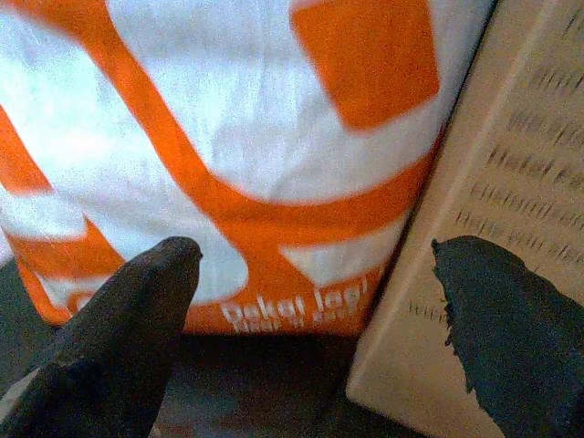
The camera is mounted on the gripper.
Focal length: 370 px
> Tell me the distance between the camera and the spot at (241,63). Measure in inches.
about 5.9 in
> distance from camera to the spot at (330,261) in inches?
about 8.9 in
> How much distance separates the camera from the spot at (214,300) in inches?
about 9.6 in
> How much distance separates the camera from the spot at (5,151) in inches?
about 7.3 in
> What's the camera-distance offset of the spot at (245,203) beyond the spot at (154,341) in inches?
about 4.8 in
> distance from the spot at (245,203) to the spot at (101,319) in inches?
about 5.2 in
> For this image, is the spot at (101,319) less than 4 in away from the camera? Answer yes or no.
yes
> Quick check: how far is the spot at (154,341) from the spot at (241,63) in inches?
about 4.6 in
